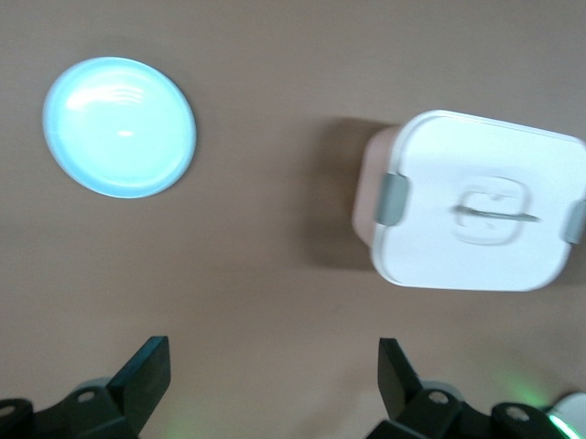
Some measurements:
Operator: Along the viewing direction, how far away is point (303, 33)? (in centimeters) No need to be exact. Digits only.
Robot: 51
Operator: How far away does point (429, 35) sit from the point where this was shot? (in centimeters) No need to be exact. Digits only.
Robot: 56
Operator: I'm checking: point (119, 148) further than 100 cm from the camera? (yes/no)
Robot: no
